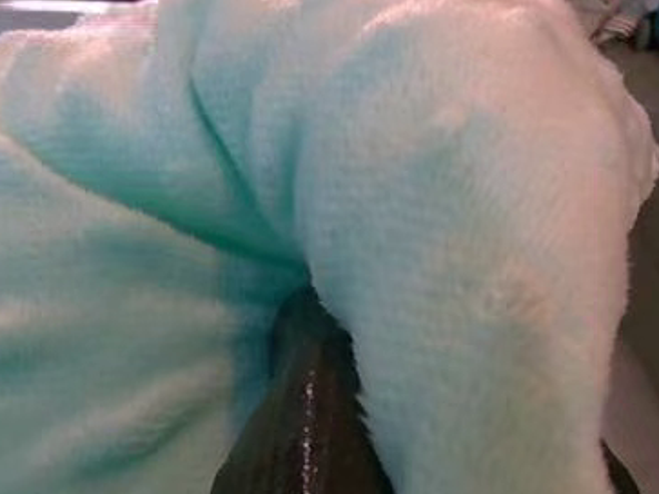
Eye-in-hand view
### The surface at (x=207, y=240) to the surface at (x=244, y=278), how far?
0.7cm

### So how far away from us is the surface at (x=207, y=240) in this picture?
10.3cm

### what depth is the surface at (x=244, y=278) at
10.4cm

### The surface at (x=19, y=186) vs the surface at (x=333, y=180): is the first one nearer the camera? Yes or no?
no

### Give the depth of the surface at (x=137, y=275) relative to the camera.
9.8cm

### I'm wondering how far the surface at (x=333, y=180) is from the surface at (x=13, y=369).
4.6cm

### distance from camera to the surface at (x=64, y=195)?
9.9cm

